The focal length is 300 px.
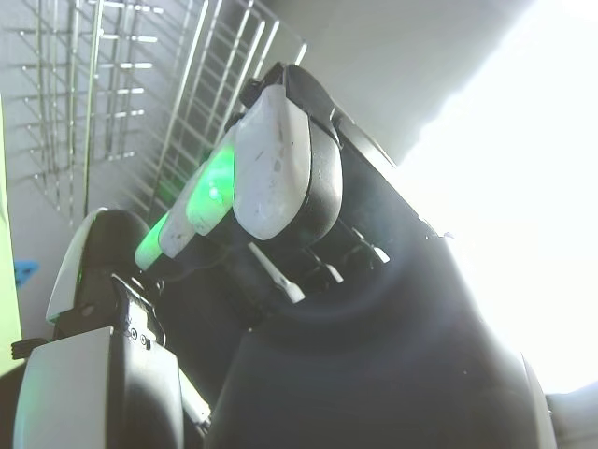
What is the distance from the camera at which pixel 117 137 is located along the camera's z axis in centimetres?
35.1

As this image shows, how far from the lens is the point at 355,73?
1.343 ft

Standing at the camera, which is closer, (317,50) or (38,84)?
(38,84)

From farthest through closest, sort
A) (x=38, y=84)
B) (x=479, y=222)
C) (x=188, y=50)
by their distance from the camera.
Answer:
(x=479, y=222) > (x=188, y=50) > (x=38, y=84)

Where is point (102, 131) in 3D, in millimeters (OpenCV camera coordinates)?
(-235, -111, 329)

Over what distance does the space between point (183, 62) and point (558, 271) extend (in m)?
0.605

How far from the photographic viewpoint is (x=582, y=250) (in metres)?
0.446

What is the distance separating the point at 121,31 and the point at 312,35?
232 mm

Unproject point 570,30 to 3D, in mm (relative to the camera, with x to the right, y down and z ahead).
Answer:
(287, -229, 332)

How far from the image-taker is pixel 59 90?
26.5 centimetres

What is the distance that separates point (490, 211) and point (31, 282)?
0.665m

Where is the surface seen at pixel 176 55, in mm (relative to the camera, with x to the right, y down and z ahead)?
(-155, -196, 333)

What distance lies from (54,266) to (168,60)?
33.3cm

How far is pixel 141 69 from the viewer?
313 mm

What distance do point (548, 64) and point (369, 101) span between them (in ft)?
0.700

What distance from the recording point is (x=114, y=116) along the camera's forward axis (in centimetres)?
32.8

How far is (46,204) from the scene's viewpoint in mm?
346

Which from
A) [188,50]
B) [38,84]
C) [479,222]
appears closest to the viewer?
[38,84]

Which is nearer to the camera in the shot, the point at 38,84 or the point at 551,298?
the point at 38,84

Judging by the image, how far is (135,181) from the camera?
0.436 metres

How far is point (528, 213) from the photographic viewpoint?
0.440 meters

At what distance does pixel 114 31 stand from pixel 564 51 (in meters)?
0.474
